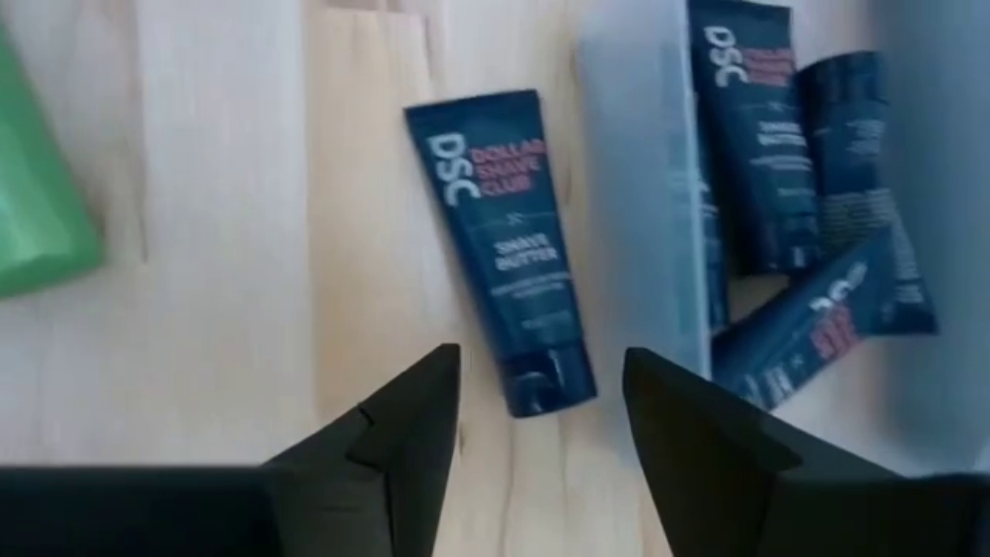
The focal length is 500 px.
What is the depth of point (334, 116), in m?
0.155
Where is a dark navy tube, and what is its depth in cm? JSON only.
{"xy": [480, 140], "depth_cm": 15.7}
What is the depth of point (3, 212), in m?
0.112
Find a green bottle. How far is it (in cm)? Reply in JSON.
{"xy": [50, 239], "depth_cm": 11.6}
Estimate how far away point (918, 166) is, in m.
0.175
